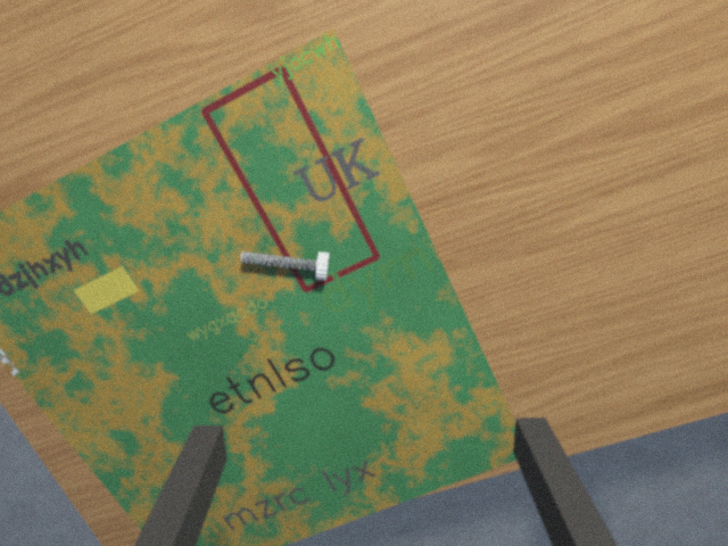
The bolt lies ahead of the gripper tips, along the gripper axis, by 15.0 centimeters.
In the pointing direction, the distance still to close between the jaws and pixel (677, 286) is 15.6 centimeters.
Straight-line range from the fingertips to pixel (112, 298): 21.6 centimeters.
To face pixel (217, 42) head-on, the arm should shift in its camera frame up.
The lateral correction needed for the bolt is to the left.
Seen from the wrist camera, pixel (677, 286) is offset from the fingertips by 17.0 centimeters right.
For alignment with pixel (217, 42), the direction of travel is left.
